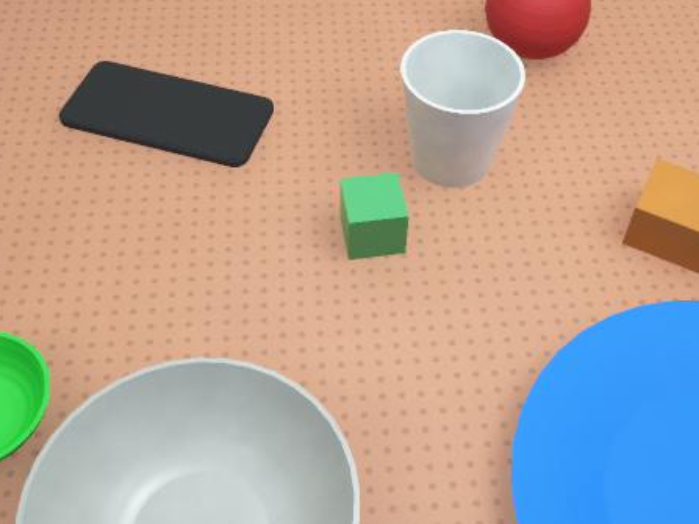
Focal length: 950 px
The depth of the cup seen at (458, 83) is 684 millimeters.
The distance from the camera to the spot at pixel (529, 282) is 633 millimeters.
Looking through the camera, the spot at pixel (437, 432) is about 566 millimeters away.
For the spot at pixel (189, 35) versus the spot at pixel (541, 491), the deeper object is the spot at pixel (189, 35).
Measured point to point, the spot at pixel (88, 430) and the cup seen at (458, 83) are 349 millimeters apart.
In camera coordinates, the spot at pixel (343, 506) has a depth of 502 millimeters.
